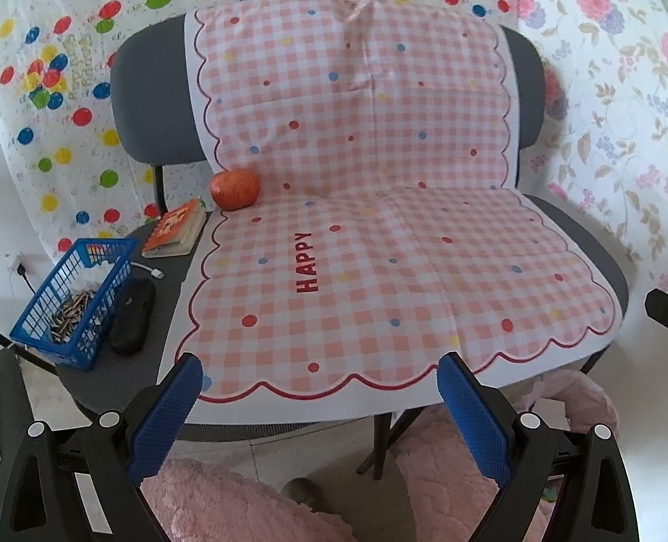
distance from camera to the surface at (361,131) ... 45.4 cm
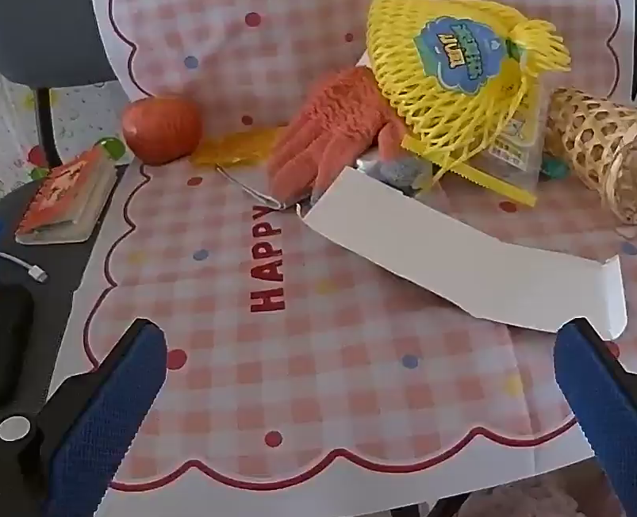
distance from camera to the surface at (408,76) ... 32.7 cm
